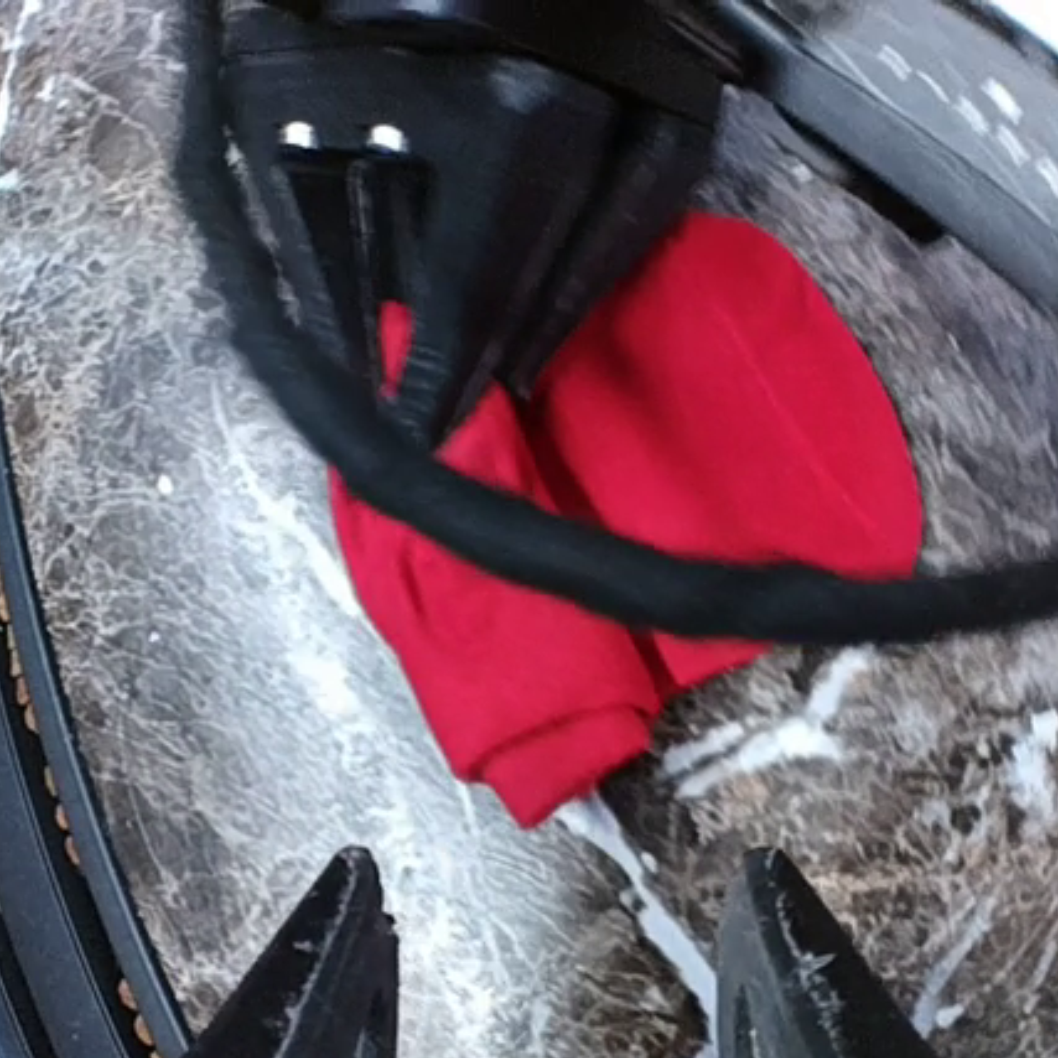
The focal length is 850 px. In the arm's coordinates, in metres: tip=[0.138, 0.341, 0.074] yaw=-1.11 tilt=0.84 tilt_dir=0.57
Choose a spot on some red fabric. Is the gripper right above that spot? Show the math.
Red fabric: pixel (714, 419)
Going straight down, the gripper lands at: (606, 854)
Gap right in the image: about 0.021 m
Gap up in the image: about 0.077 m
Image right, in the arm's axes = (cos(yaw), sin(yaw)) = (cos(-1.11), sin(-1.11)) = (0.445, -0.896)
Image up, in the arm's axes = (-sin(yaw), cos(yaw)) = (0.896, 0.445)
Move = gap right * image right + gap up * image up = 0.021 * (0.445, -0.896) + 0.077 * (0.896, 0.445) = (0.078, 0.015) m
New position = tip + move = (0.138, 0.341) + (0.078, 0.015) = (0.216, 0.356) m
Distance to move = sqrt(0.078^2 + 0.015^2) = 0.079 m
Lined up (within 0.02 m)? 0.079 >= 0.02, so no
